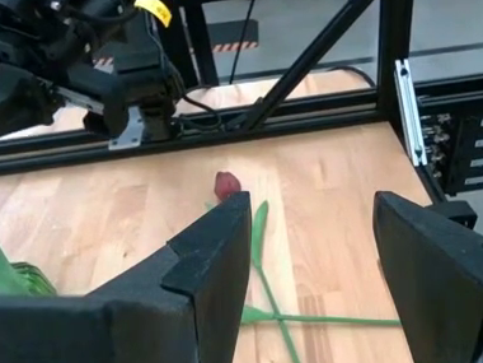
**Question:** From the tips of the fingers, how far forward along the approach axis is the green leaf at column 5, row 282?
**Answer:** 5.6 cm

**Question:** What lateral offset separates the green leaf at column 5, row 282 from the gripper's fingertips?
**Answer:** 13.2 cm to the left

